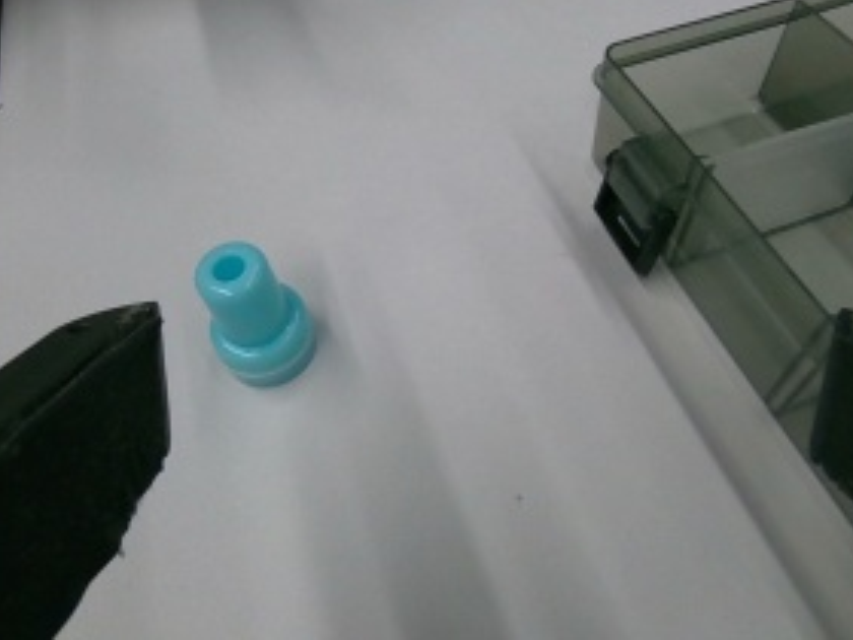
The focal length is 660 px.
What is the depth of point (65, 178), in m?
0.24
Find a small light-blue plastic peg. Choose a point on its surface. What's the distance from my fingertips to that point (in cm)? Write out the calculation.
Where the fingertips would meet: pixel (474, 312), depth ≈ 11.2 cm
Small light-blue plastic peg: pixel (251, 312), depth ≈ 15.8 cm
Ahead = object depth - fingertip depth = 15.8 - 11.2 = 4.6 cm
Right of the fingertips ≈ -5.0 cm
Down from the fingertips ≈ 0.3 cm
Distance = sqrt(ahead^2 + right^2 + down^2) = sqrt(4.6^2 + (-5.0)^2 + 0.3^2) = 6.8 cm
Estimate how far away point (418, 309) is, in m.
0.19
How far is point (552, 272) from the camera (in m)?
0.19
